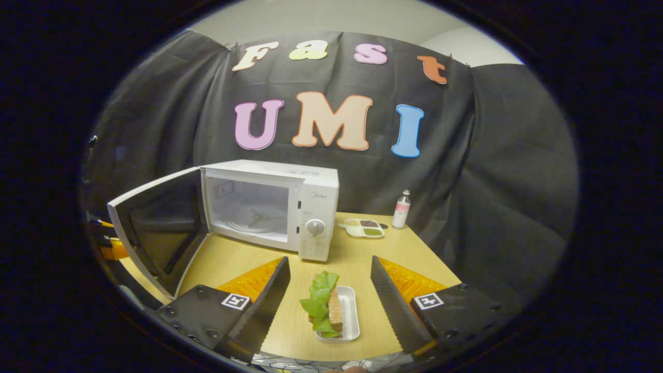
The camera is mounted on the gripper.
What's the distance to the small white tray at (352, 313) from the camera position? 9.4 in
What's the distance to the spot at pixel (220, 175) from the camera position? 15.2 in
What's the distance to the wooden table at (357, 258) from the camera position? 18.6 in
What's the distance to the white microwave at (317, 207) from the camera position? 14.9 in
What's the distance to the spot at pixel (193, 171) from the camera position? 12.7 in
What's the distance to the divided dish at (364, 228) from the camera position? 26.0 in
